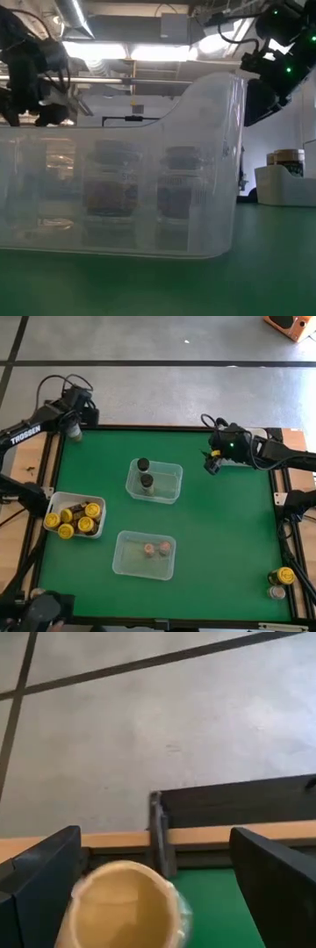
Input: Determine the left-right offset of the tan-lidded jar at <119, 908> from the fingertips. No need to be exact.
Output: Left 14 mm
Input: How far forward, along the gripper's axis, is the tan-lidded jar at <119, 908> from the tips of the jaws?
A. 20 mm B. 10 mm
Output: A.
Input: In the wrist cam, what up/down offset separates the end effector's pointing axis from the tan-lidded jar at <119, 908>?
A. down 51 mm B. up 51 mm
Output: A.
